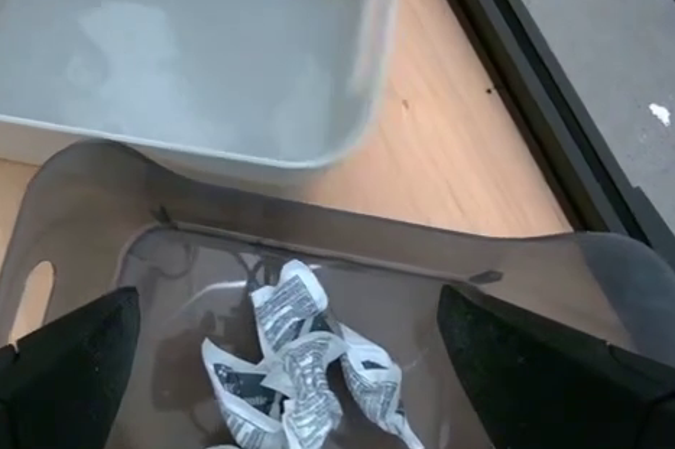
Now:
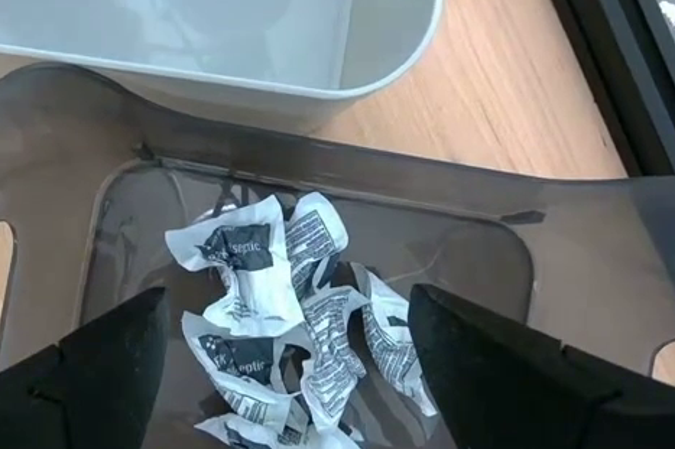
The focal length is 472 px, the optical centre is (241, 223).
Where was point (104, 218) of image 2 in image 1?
[126, 268]
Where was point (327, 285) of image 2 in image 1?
[311, 332]
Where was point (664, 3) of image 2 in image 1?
[589, 104]
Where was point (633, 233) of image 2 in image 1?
[568, 285]
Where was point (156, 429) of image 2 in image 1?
out of view
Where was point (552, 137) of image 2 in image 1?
[511, 211]
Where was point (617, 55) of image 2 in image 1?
[556, 143]
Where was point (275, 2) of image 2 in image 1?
[274, 99]
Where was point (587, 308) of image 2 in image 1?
hidden
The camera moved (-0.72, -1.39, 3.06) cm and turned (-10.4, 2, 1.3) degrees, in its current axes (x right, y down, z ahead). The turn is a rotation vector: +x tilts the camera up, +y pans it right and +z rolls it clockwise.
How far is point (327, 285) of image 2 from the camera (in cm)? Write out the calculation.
Same point in image 1: (311, 332)
Lens distortion: small
With the camera's turn undone = (311, 332) rotated by (10.4, -2, -1.3) degrees = (294, 243)
Parallax in y = 243 − 285 = -42 px
Pixels from centre = 243 − 223 = 20 px
Depth = (focal length × move down − pixels from centre × move ahead) ÷ parallax = (472 × (-1.39) − 20 × 3.06) ÷ (-42) = (-656.08 − 61.2) ÷ (-42) = -717.28 ÷ (-42) = 17.1 cm
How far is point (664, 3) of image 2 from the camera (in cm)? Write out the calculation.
Same point in image 1: (589, 104)
Lens distortion: small
With the camera's turn undone = (589, 104) rotated by (10.4, -2, -1.3) degrees = (582, 4)
Parallax in x = 582 − 664 = -82 px
Pixels from centre = 582 − 241 = 341 px
Depth = (focal length × move right − pixels from centre × move ahead) ÷ parallax = (472 × (-0.72) − 341 × 3.06) ÷ (-82) = (-339.84 − 1043.46) ÷ (-82) = -1383.3 ÷ (-82) = 16.9 cm
